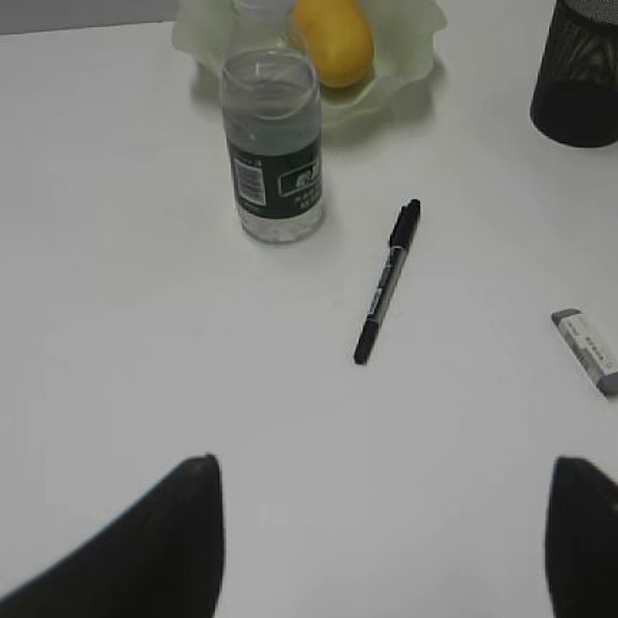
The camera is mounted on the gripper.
Advance the TCP 9 in along its approach direction: would it remain short of the glossy black pen at [400, 240]? Reply YES or NO.
=> YES
Camera-to-bottle at [270, 82] range? Roughly is fine.
=> Around 15 in
Camera view: the glossy black pen at [400, 240] left or right of the gripper?
=> Right
Relative to the gripper, how far over to the left or right is the bottle at [270, 82]? Roughly is fine.
=> 2 in left
